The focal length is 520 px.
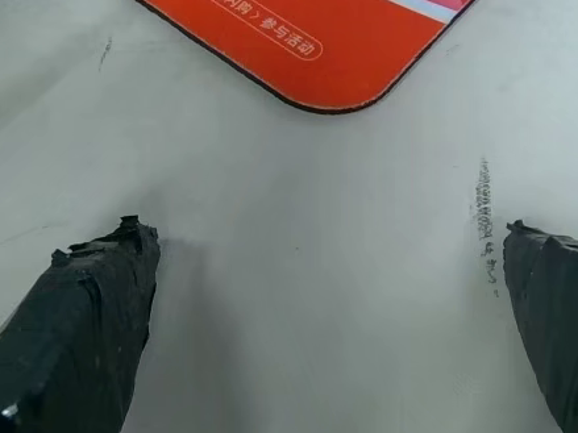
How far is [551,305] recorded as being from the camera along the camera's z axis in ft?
0.275

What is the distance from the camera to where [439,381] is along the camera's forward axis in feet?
0.320

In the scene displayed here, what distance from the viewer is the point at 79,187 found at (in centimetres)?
11.5

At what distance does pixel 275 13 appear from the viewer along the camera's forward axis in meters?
0.132

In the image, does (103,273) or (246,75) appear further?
(246,75)

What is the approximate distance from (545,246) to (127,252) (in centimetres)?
6.9

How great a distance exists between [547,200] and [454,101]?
3.1cm

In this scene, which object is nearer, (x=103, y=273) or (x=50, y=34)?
(x=103, y=273)

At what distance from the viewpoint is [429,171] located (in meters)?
0.116

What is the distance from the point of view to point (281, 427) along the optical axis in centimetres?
9.4

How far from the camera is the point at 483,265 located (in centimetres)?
10.8

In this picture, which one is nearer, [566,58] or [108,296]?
[108,296]

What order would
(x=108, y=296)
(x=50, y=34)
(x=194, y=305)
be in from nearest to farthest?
1. (x=108, y=296)
2. (x=194, y=305)
3. (x=50, y=34)

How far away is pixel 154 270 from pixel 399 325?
1.96 inches

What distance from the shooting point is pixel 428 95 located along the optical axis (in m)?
0.124

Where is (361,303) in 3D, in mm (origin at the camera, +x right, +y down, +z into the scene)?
(14, 17, 104)

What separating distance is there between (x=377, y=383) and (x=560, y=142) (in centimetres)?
7.0

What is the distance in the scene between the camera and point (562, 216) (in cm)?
11.2

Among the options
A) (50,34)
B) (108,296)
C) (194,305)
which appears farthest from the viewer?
(50,34)

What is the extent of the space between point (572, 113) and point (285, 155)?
0.224 ft

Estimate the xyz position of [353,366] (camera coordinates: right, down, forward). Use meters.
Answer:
(0.012, 0.028, 0.099)

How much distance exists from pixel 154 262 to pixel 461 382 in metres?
0.064

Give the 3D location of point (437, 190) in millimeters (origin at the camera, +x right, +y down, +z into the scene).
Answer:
(33, -6, 115)
